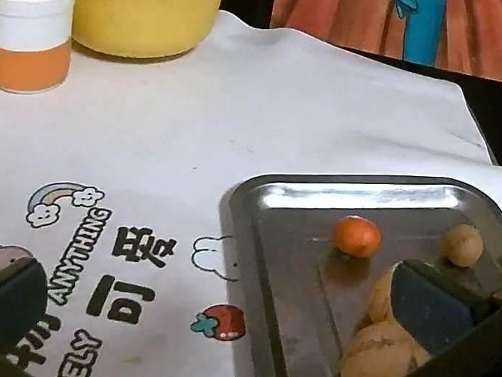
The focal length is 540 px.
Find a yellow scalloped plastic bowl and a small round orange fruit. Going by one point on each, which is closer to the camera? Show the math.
Yellow scalloped plastic bowl: pixel (123, 17), depth ≈ 48.8 cm
Small round orange fruit: pixel (357, 237), depth ≈ 32.0 cm
Compare the depths: 32.0 < 48.8
Closer to the camera: small round orange fruit
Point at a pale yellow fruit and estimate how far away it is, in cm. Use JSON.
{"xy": [462, 247], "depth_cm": 31.9}
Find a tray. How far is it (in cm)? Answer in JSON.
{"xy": [308, 296], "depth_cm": 29.8}
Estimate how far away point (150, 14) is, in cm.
48.8
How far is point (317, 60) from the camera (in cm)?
61.7
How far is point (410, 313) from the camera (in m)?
0.125
